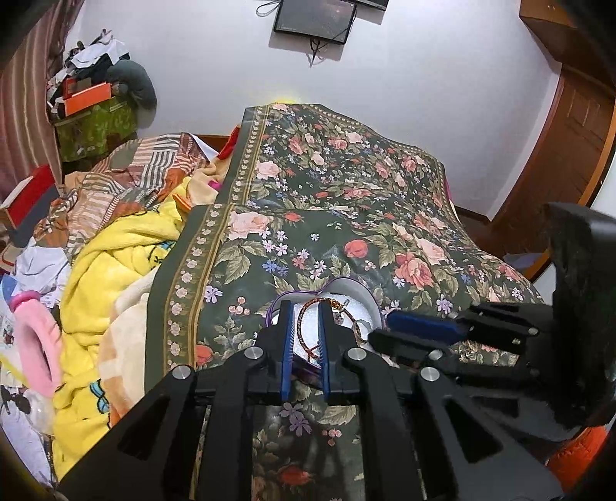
Query: How far back from the lens is the yellow blanket at (112, 278), in m?
Result: about 0.227 meters
Query: How far back from the lens is the surface at (362, 104), in m?
Result: about 1.233 meters
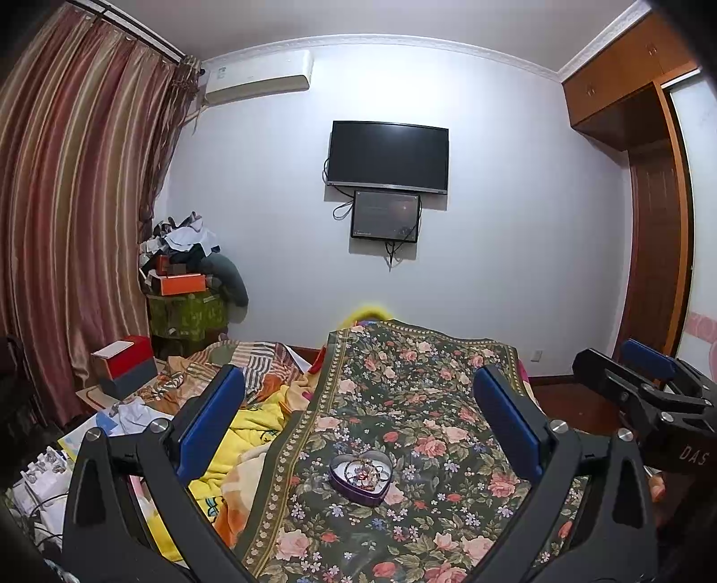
Query: How far back from the lens is the cluttered stand at (188, 287), in m?
Result: about 1.338 meters
Query: How far back from the lens is the purple heart-shaped box at (361, 479), in m?
Result: about 0.345 meters
